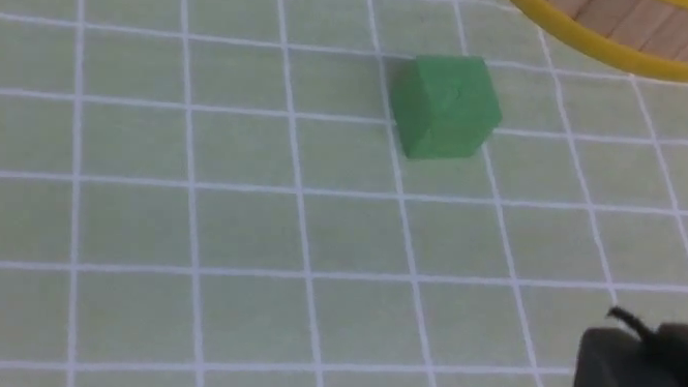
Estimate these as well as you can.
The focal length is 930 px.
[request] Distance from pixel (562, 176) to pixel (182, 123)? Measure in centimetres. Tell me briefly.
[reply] Roughly 19.9 cm.
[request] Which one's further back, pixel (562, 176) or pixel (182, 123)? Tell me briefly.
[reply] I think pixel (562, 176).
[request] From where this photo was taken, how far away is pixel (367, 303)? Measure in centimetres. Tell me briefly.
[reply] About 41.6 cm from the camera.
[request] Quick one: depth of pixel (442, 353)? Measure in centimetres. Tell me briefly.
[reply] Pixel (442, 353) sits about 41.7 cm away.
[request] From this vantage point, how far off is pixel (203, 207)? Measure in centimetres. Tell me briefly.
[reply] Roughly 40.9 cm from the viewpoint.
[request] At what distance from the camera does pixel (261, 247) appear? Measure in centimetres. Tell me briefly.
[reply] The depth is 41.0 cm.
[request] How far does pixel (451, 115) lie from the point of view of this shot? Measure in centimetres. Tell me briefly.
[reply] Around 43.8 cm.
